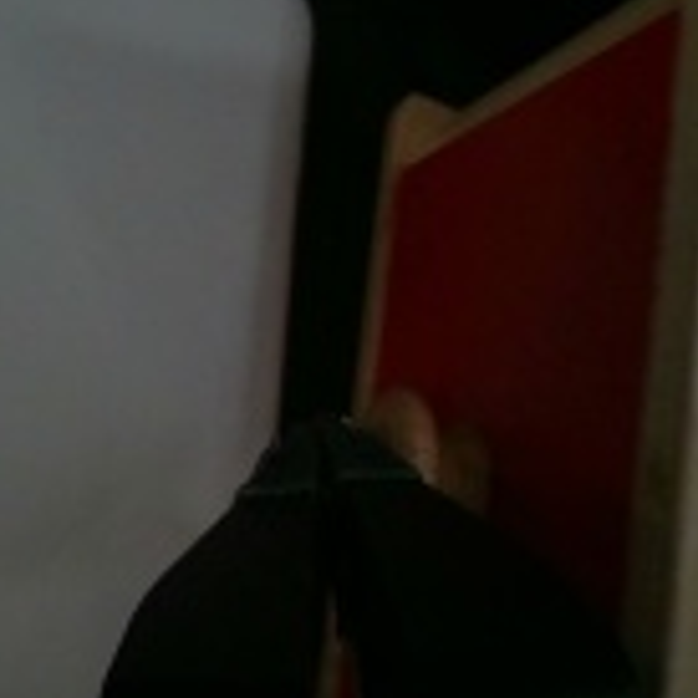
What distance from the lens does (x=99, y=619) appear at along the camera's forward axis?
176 mm

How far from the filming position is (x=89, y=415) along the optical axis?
0.177 meters

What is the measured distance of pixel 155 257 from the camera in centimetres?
18.4

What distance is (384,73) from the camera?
21.0cm

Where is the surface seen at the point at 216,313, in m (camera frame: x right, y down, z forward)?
(-0.032, -0.006, 0.190)

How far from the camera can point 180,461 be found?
0.606 ft

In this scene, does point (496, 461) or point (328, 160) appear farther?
point (328, 160)

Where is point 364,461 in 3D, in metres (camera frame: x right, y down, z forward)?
(0.002, 0.013, 0.121)

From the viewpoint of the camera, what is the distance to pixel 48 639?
0.171 m

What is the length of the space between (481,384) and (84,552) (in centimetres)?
9.2

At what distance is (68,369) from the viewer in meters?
0.175

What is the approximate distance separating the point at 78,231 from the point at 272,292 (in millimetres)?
47

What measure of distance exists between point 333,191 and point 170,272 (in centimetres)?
4.5

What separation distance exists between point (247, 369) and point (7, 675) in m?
0.075

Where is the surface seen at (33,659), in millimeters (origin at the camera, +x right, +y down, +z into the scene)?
(-70, 52, 170)

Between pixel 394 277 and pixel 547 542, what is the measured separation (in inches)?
3.05

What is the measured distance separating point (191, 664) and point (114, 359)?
0.370 feet

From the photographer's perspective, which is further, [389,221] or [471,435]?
[389,221]

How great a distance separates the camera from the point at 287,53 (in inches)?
7.85

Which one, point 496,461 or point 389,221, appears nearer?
point 496,461

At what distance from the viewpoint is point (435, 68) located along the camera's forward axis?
0.216 metres
